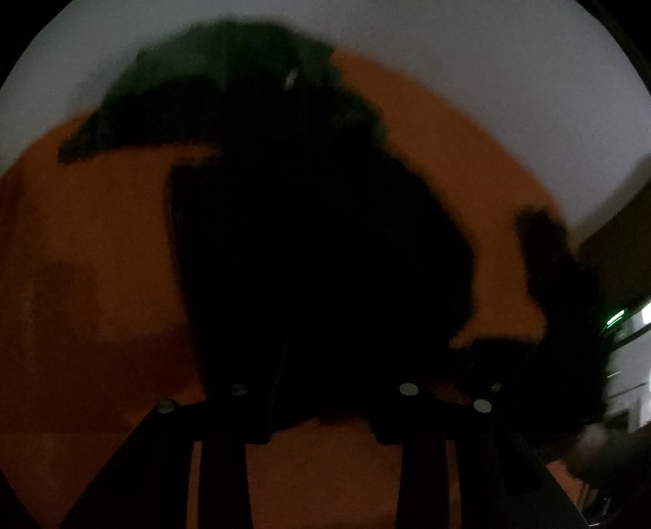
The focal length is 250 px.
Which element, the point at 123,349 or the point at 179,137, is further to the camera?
the point at 179,137

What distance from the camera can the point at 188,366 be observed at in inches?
5.64

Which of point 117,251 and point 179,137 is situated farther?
point 179,137

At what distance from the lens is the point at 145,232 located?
0.172 m

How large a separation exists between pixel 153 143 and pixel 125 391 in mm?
266

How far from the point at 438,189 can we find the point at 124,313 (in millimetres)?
419

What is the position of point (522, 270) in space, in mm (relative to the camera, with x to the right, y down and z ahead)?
(350, -5, 342)

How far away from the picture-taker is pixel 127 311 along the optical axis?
14.1 cm

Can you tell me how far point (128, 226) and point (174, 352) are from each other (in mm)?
121

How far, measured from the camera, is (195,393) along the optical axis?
13.8 cm

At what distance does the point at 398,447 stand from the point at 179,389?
0.182 meters

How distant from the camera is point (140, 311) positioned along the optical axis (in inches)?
5.72

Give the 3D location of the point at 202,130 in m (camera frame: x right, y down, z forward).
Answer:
(-0.148, -0.175, 0.241)

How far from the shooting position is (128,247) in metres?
0.161

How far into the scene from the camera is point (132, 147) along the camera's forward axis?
205 mm

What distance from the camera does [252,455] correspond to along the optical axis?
5.58 inches
